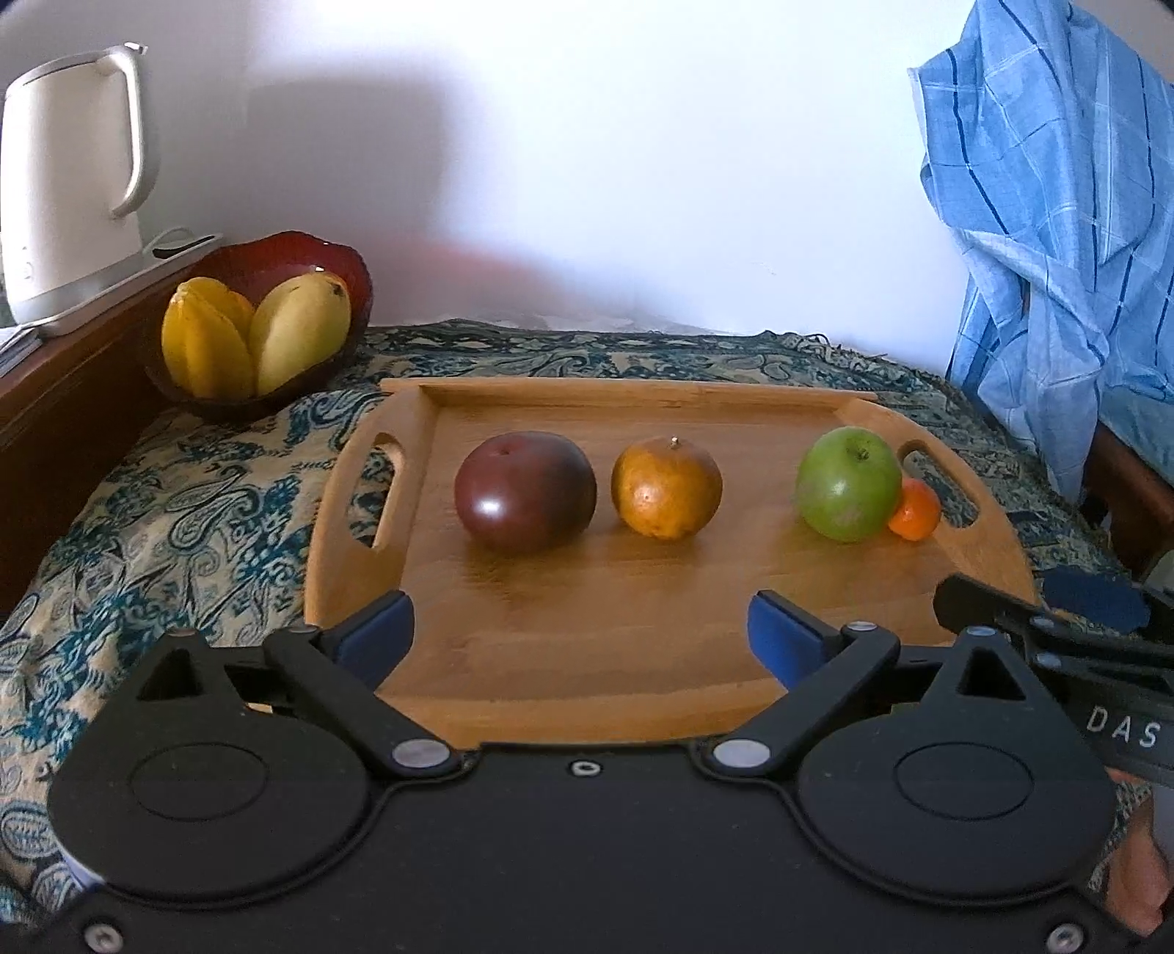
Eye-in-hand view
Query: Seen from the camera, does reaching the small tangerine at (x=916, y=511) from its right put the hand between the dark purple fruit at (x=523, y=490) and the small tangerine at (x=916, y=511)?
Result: No.
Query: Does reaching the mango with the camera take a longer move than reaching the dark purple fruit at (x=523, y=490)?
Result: Yes.
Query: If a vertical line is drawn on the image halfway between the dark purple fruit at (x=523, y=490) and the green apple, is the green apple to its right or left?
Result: Right.
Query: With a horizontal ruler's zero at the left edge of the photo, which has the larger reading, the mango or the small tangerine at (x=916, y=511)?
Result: The small tangerine.
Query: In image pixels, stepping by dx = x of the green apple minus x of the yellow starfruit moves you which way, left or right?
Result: Right.
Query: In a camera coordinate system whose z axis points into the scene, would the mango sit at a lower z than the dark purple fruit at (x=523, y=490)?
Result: No.
